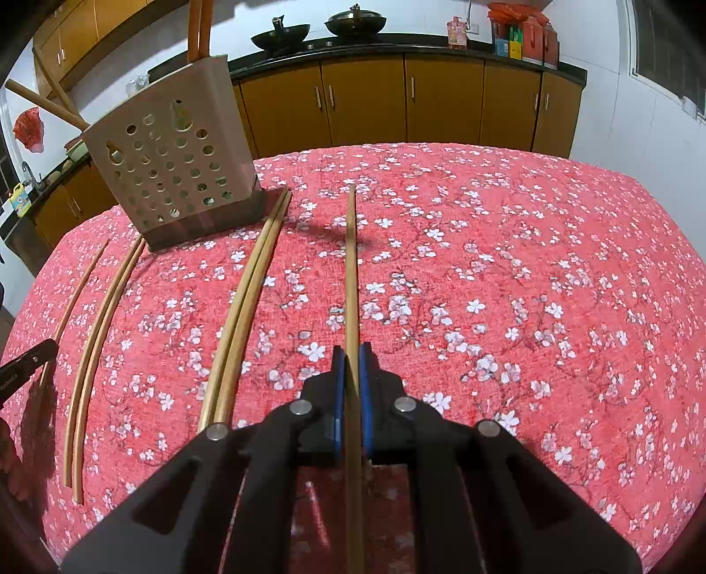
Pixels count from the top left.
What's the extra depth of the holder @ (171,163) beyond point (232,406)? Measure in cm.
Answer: 4.1 cm
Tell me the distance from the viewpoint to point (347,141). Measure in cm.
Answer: 120.7 cm
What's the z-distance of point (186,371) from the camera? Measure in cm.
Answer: 13.2 cm
